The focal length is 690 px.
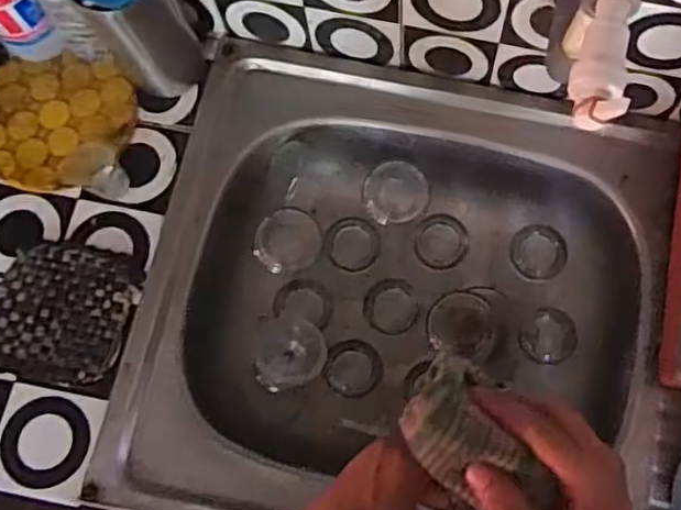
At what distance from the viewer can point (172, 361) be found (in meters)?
0.711

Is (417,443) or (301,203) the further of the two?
(301,203)

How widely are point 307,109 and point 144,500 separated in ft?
1.430

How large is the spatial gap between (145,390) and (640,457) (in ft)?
1.622

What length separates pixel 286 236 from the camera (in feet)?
2.456

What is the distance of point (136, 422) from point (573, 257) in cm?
50.9

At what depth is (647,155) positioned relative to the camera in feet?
2.384

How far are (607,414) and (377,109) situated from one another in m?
0.439

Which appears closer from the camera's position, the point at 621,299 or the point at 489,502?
the point at 489,502

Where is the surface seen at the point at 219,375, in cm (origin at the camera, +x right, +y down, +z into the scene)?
(-12.4, 12.8, 74.4)

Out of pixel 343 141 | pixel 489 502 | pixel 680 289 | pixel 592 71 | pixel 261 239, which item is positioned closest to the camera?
pixel 489 502

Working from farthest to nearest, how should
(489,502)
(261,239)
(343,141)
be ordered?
(343,141) > (261,239) > (489,502)

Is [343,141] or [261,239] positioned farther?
[343,141]

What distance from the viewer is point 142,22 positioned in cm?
73.2

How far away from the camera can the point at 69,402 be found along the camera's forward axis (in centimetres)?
71.2

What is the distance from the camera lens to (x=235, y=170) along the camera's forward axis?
2.498ft

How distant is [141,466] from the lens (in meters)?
0.674

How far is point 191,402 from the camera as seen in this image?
0.706 m

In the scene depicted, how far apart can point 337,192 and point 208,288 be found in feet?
0.641

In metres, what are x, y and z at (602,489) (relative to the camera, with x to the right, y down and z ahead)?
(0.143, 0.128, 0.356)

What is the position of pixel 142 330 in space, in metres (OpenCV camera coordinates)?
(-0.193, 0.076, 0.713)

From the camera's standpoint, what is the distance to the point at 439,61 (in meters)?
0.742

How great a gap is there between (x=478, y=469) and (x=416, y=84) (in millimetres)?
498
